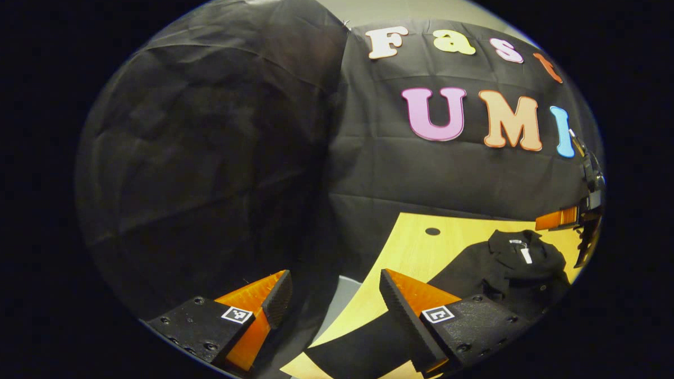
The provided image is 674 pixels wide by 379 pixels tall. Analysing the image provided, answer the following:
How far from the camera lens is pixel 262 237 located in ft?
1.402

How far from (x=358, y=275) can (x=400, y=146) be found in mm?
969

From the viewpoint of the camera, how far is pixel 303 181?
639 millimetres

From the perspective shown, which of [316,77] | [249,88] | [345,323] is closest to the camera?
[345,323]

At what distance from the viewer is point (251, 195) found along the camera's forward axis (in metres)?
0.378

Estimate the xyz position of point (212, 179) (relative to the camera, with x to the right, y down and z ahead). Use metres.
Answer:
(-0.228, -0.020, 0.267)

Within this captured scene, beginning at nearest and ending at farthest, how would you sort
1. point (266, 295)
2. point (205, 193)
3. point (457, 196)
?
point (266, 295), point (205, 193), point (457, 196)

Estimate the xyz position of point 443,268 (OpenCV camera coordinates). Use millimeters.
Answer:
(251, 211, 325)

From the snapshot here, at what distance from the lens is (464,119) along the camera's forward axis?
56.9 cm

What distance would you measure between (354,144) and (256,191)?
0.628m

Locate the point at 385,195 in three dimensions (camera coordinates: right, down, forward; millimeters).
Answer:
(247, 32, 873)

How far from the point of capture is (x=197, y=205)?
0.787 ft

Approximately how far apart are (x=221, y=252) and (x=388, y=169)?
780mm

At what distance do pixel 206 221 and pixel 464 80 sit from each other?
3.495 feet

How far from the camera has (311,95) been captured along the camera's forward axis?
0.570 meters

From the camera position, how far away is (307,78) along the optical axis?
0.521 m

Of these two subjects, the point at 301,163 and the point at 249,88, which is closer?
the point at 249,88

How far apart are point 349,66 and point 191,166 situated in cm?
98.9

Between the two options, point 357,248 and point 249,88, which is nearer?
point 249,88

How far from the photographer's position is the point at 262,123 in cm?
37.2

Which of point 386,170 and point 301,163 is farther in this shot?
point 386,170

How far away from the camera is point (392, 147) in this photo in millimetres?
803

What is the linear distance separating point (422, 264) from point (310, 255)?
545 millimetres
